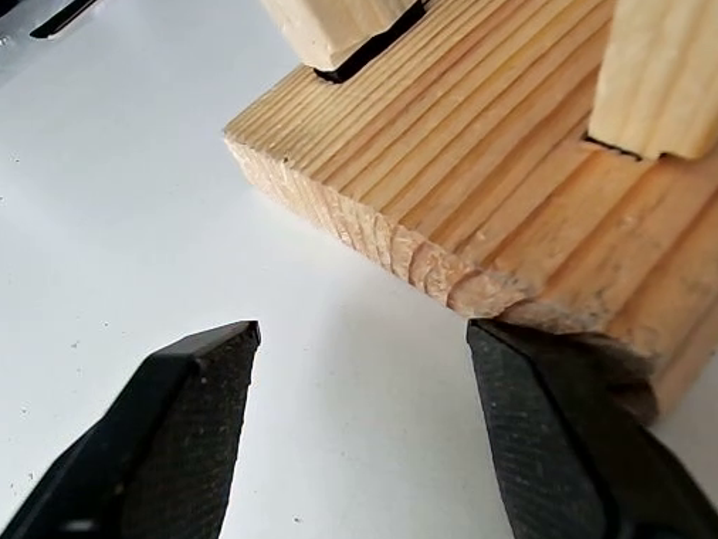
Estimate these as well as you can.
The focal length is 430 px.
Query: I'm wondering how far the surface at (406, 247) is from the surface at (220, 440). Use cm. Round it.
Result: 6 centimetres
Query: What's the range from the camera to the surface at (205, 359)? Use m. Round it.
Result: 0.07 metres
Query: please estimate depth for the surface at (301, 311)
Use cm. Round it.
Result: 12 centimetres
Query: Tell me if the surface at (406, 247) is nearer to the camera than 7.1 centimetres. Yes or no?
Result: No
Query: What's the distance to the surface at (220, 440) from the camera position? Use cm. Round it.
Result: 8 centimetres
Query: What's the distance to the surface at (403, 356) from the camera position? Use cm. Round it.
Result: 10 centimetres
